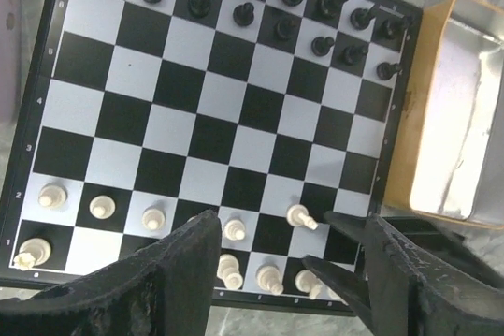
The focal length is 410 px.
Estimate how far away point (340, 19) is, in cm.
33.3
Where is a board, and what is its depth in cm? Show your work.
Position in the image: (189, 114)
Endpoints: (25, 92), (386, 172)
Span in the image = sqrt((386 - 25)^2 + (172 - 92)^2) = 370 px
True span ≈ 27.6 cm
Distance = focal length * true span / span in the image = 410 * 27.6 / 370 = 30.6 cm
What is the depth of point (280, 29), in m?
0.311
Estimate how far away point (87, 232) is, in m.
0.277
